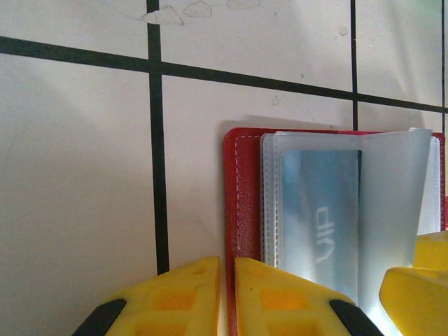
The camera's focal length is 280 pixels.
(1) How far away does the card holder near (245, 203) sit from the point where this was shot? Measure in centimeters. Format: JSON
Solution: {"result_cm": 9.5}
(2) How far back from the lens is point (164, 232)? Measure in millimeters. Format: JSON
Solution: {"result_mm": 85}
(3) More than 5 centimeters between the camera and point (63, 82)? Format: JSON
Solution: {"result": true}
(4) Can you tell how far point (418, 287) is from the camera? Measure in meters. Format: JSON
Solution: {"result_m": 0.090}
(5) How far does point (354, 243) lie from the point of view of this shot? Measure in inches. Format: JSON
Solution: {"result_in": 4.6}
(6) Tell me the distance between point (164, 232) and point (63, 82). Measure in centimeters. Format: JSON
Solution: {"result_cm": 5.0}
